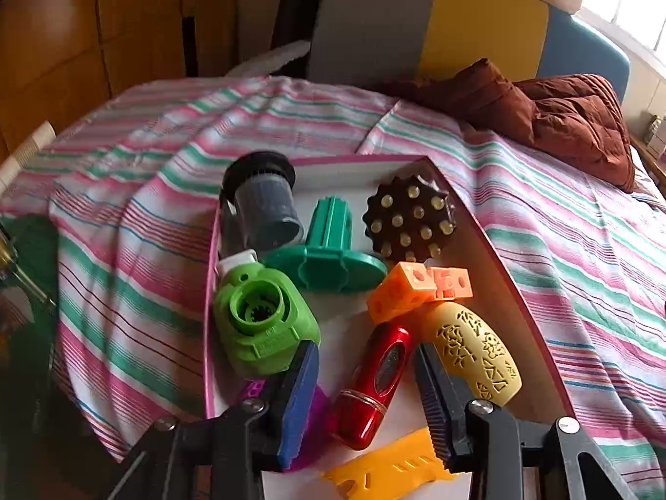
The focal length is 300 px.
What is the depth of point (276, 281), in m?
0.155
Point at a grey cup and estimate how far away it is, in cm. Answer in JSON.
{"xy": [265, 206], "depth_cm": 18.4}
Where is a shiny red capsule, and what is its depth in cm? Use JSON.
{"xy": [377, 390], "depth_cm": 13.5}
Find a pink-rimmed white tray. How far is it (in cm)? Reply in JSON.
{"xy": [485, 278], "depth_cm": 20.6}
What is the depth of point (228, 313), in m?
0.139
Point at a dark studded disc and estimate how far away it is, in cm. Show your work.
Pixel: (409, 217)
Edges: (363, 222), (454, 217)
Span in pixels = sqrt((454 - 363)^2 + (222 - 217)^2) = 91 px
Actual span ≈ 6.2 cm
Depth = focal length * actual span / span in pixels = 300 * 6.2 / 91 = 20.4 cm
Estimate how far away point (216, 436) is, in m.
0.061
